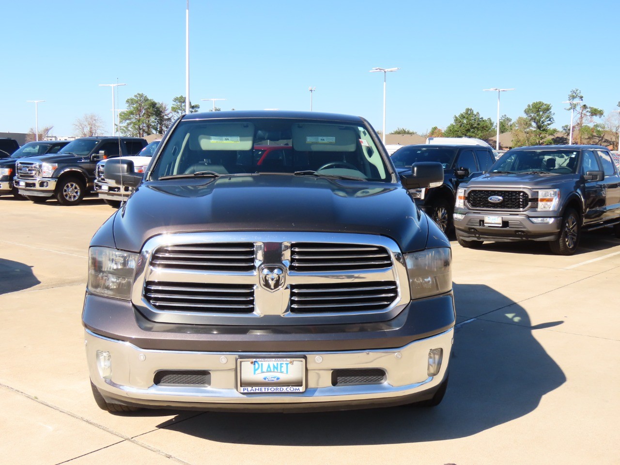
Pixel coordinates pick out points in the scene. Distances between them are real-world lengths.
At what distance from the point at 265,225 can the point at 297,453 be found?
123 centimetres

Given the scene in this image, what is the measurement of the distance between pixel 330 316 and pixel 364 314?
0.17m

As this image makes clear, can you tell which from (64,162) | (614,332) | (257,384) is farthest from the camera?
(64,162)

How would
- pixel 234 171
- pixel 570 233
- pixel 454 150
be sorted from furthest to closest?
pixel 454 150, pixel 570 233, pixel 234 171

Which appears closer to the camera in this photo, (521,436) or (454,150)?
(521,436)

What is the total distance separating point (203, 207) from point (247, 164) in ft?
4.15

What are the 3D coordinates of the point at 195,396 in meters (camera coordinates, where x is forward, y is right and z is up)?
(3.11, -0.54, -0.77)

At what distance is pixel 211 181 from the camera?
426 cm

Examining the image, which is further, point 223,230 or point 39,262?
point 39,262

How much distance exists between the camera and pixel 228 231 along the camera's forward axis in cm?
320

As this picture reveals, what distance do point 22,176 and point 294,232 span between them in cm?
1804

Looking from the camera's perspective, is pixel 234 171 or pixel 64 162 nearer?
pixel 234 171

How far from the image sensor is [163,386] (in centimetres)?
316

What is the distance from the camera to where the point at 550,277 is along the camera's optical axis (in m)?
8.81

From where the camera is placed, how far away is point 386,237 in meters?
3.33

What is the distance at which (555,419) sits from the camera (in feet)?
13.1

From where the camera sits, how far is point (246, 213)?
131 inches

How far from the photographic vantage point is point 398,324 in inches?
128

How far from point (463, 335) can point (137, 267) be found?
341 cm

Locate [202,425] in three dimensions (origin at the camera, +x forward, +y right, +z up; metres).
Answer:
(3.84, -0.62, -1.11)

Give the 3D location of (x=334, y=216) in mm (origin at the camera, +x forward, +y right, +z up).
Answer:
(3371, 127, 82)

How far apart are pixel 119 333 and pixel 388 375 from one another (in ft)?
4.30

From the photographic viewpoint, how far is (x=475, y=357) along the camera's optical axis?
17.0 ft
